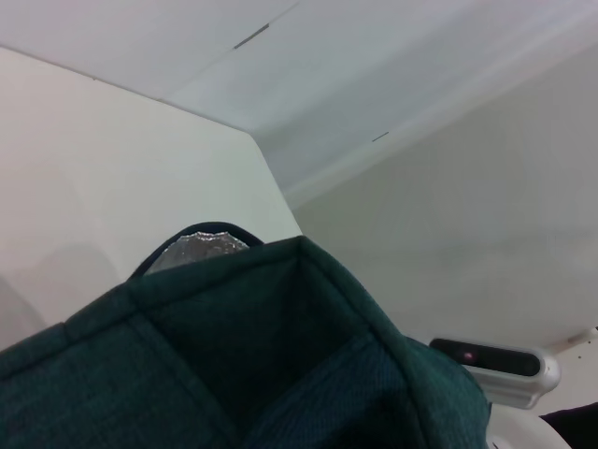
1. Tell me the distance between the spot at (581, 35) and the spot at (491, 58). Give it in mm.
290
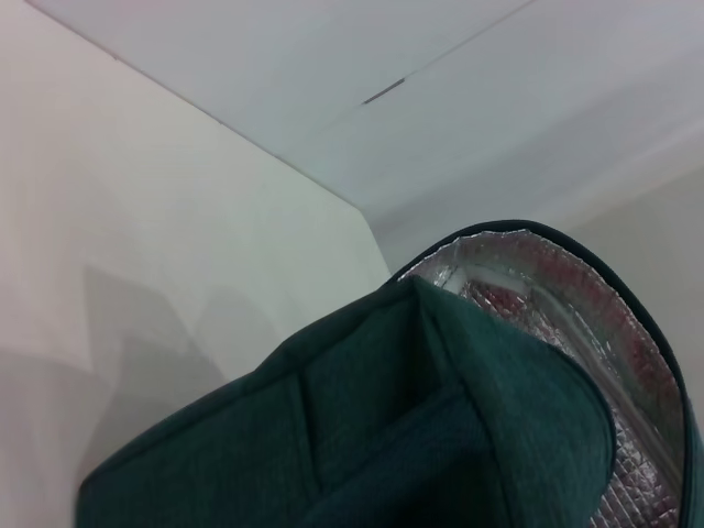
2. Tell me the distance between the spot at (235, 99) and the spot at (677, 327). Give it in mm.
1212
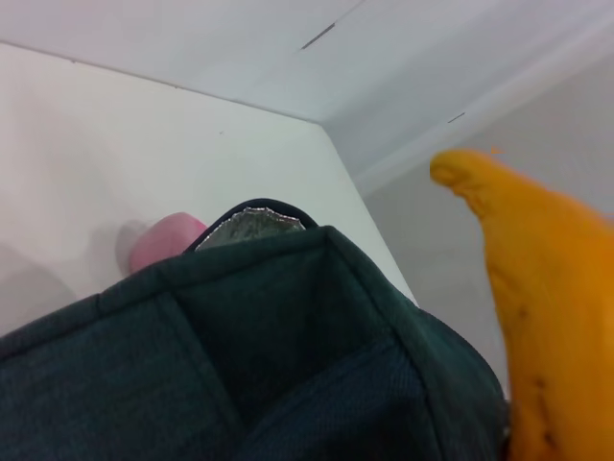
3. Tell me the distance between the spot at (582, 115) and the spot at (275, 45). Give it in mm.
1068
